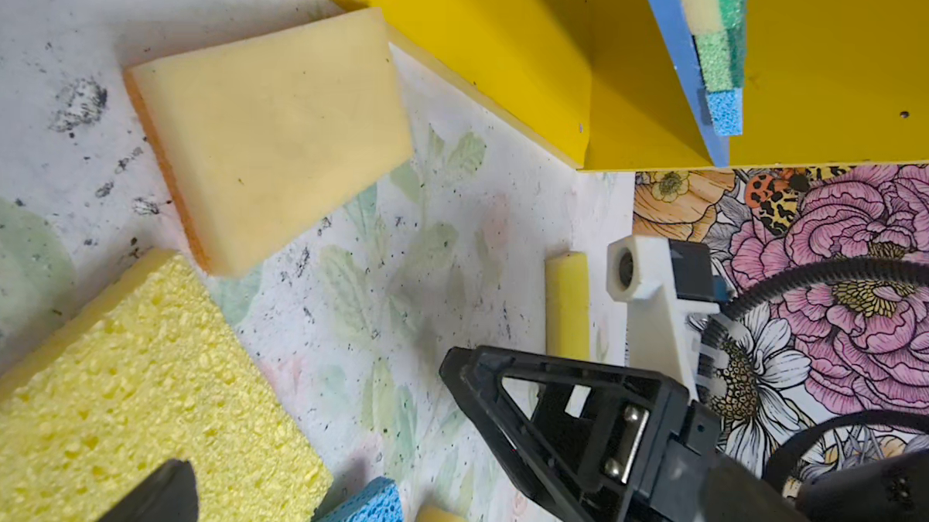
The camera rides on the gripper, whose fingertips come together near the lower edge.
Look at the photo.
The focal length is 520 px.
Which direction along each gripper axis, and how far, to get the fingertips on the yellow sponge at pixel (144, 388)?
left by 9.1 centimetres, down by 3.0 centimetres, forward by 5.5 centimetres
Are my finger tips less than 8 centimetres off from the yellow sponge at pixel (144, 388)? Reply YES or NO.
NO
